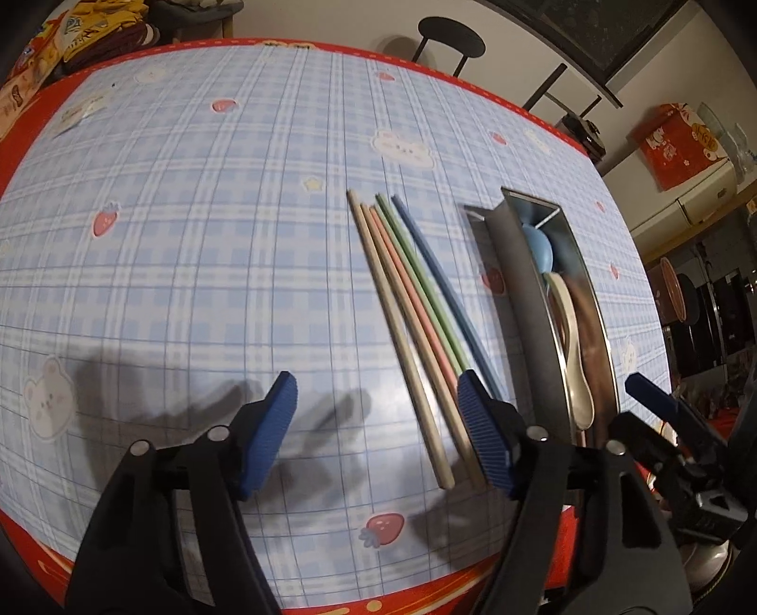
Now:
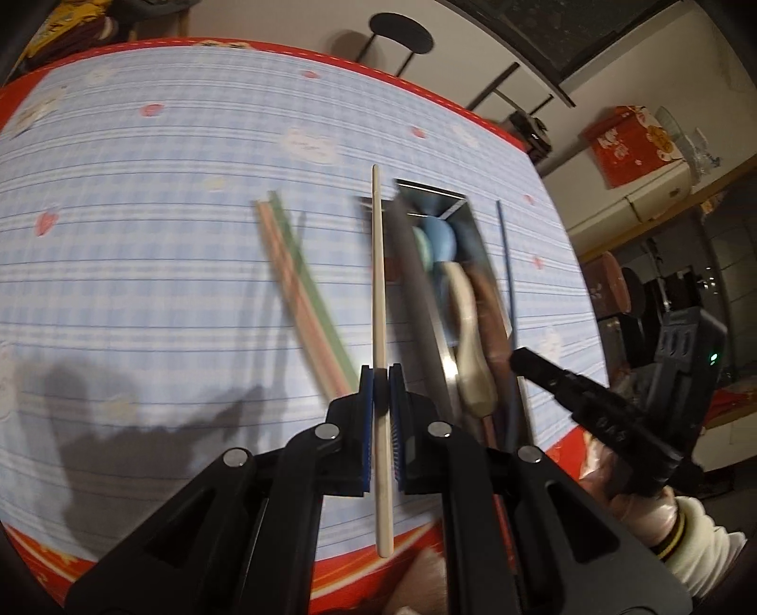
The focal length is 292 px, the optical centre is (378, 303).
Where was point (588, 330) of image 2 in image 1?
[657, 340]
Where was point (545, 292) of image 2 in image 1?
[623, 302]
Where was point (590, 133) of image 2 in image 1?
[638, 133]
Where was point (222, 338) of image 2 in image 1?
[337, 356]
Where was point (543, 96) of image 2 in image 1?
[592, 97]
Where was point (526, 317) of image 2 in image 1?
[609, 328]
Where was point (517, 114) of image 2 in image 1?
[569, 117]
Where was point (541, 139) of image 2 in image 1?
[594, 142]
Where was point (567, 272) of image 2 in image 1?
[638, 281]
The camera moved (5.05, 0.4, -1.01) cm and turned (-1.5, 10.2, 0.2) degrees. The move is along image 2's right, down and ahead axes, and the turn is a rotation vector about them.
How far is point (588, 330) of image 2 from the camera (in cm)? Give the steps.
Match in image 1: (657, 340)
Lens distortion: too large to triangulate
Depth ≈ 45.4 cm
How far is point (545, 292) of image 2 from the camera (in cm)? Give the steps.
Match in image 1: (623, 302)
Lens distortion: too large to triangulate
Depth ≈ 40.1 cm
